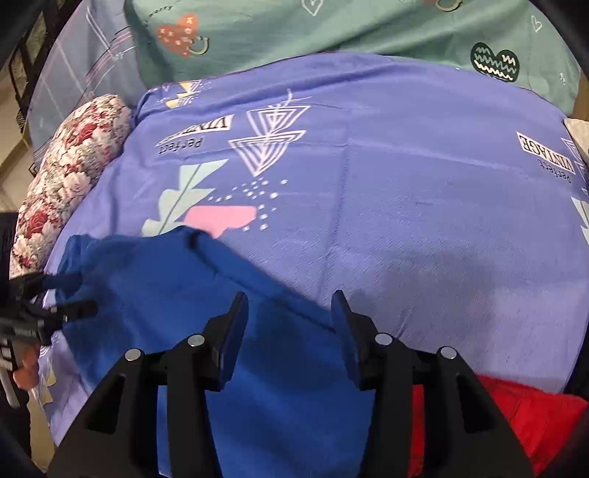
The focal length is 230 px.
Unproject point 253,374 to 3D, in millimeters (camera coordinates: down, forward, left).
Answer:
(87, 127, 25)

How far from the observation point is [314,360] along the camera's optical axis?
129 mm

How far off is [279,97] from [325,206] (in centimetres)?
25.2

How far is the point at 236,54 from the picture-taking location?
40.2cm

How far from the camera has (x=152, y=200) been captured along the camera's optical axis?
0.947 feet

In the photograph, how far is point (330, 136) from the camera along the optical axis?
0.251m

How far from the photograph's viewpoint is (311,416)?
4.18 inches

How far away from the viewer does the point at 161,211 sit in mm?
267

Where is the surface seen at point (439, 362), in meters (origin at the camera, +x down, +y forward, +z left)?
(0.045, 0.062, -0.055)

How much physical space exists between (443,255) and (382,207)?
6.9cm

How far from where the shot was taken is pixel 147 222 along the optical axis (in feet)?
0.870

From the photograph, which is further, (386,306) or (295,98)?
(295,98)

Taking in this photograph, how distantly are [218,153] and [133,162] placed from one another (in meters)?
0.250

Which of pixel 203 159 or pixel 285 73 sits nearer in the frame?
pixel 203 159

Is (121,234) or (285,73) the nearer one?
(121,234)

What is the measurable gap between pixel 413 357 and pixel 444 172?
0.202 metres

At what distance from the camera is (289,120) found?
11.07 inches
